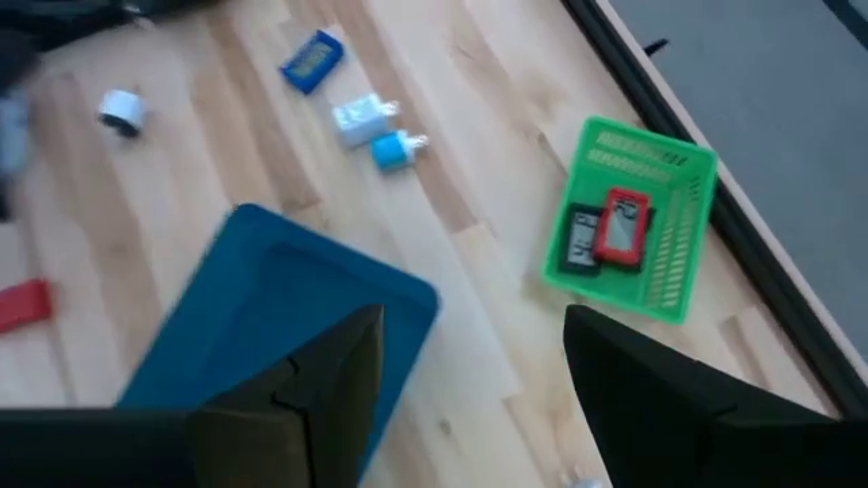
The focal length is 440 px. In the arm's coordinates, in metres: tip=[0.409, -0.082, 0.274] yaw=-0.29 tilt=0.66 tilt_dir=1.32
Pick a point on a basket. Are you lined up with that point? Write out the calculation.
Basket: at (628, 157)
Going straight down, the gripper lands at: (454, 365)
Gap right in the picture ≈ 0.160 m
Gap up in the picture ≈ 0.182 m
Picture right, in the arm's axes = (cos(yaw), sin(yaw)) = (cos(-0.29), sin(-0.29)) = (0.958, -0.286)
Picture up, in the arm's axes = (-sin(yaw), cos(yaw)) = (0.286, 0.958)
Move = gap right × picture right + gap up × picture up = 0.160 × (0.958, -0.286) + 0.182 × (0.286, 0.958) = (0.205, 0.129) m
Target = tip + move = (0.409, -0.082) + (0.205, 0.129) = (0.614, 0.047) m
Distance to move = √(0.205² + 0.129²) = 0.242 m
Lined up (within 0.02 m)? 0.242 ≥ 0.02, so no
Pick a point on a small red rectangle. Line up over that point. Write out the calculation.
Small red rectangle: at (625, 210)
Going straight down, the gripper lands at: (454, 365)
Gap right in the picture ≈ 0.149 m
Gap up in the picture ≈ 0.128 m
Picture right, in the arm's axes = (cos(yaw), sin(yaw)) = (cos(-0.29), sin(-0.29)) = (0.958, -0.286)
Picture up, in the arm's axes = (-sin(yaw), cos(yaw)) = (0.286, 0.958)
Move = gap right × picture right + gap up × picture up = 0.149 × (0.958, -0.286) + 0.128 × (0.286, 0.958) = (0.179, 0.080) m
Target = tip + move = (0.409, -0.082) + (0.179, 0.080) = (0.588, -0.002) m
Distance to move = √(0.179² + 0.080²) = 0.196 m
Already lined up (within 0.02 m)? 0.196 ≥ 0.02, so no
